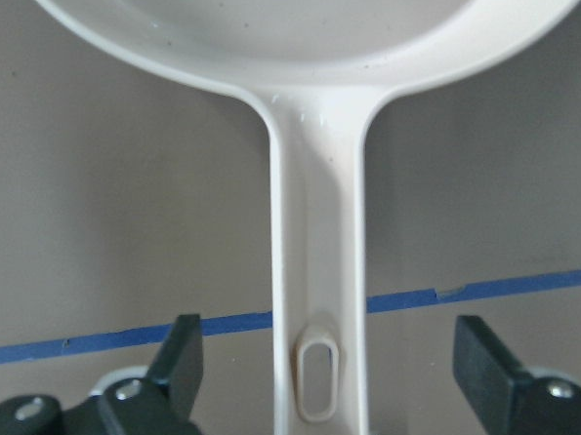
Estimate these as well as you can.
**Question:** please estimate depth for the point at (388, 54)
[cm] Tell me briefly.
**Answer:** Relative to the camera, the point at (388, 54) sits at a depth of 19.3 centimeters.

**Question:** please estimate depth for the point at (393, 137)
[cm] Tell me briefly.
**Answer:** Relative to the camera, the point at (393, 137) sits at a depth of 20.8 centimeters.

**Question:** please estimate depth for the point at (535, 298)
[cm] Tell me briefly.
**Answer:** Relative to the camera, the point at (535, 298) sits at a depth of 23.0 centimeters.

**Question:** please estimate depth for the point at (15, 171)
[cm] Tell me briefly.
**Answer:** Relative to the camera, the point at (15, 171) sits at a depth of 19.6 centimeters.

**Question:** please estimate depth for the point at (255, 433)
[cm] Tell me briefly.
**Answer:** Relative to the camera, the point at (255, 433) sits at a depth of 23.4 centimeters.

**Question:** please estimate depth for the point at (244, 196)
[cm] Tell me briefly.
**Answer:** Relative to the camera, the point at (244, 196) sits at a depth of 20.7 centimeters.

